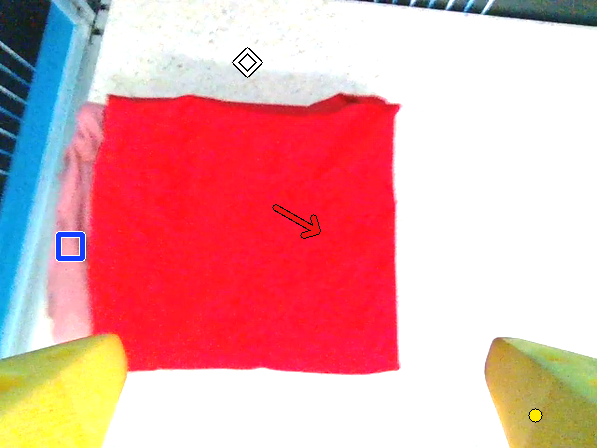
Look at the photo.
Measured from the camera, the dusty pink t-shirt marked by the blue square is 28 centimetres away.
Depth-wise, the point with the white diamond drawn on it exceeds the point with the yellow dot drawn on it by 28 centimetres.
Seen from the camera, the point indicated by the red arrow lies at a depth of 28 centimetres.
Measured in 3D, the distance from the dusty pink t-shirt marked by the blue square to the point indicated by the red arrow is 19 centimetres.
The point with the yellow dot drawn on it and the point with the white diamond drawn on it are 36 centimetres apart.
